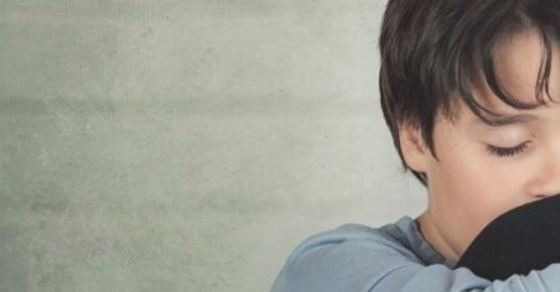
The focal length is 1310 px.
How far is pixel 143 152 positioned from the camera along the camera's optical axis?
3.61 metres

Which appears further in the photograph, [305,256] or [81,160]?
[81,160]

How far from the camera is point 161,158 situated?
361 cm

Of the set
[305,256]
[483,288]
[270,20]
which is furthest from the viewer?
[270,20]

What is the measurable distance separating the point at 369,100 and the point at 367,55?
0.41ft

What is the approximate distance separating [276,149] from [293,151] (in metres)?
0.05

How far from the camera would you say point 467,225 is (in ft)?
4.64

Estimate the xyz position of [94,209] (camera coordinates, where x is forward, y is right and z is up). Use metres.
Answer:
(3.63, -0.50, -0.17)

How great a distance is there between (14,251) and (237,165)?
65 cm

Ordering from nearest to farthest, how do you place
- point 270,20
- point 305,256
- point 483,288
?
point 483,288 → point 305,256 → point 270,20

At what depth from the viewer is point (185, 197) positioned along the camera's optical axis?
3.62m

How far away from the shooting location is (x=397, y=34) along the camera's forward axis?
1.49 metres

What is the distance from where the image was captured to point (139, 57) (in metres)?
3.58

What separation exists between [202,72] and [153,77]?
134 mm

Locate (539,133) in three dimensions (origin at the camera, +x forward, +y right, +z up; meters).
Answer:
(1.38, 0.28, 0.01)

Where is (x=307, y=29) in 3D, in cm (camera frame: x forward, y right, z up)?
(354, 8, 32)

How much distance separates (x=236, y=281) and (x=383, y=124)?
1.95ft

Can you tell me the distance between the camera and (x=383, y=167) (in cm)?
355

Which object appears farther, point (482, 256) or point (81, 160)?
point (81, 160)

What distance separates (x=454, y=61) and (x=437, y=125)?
0.31ft

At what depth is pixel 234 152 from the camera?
361 centimetres

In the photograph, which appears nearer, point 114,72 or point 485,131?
point 485,131

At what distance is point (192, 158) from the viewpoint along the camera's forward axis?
362 centimetres
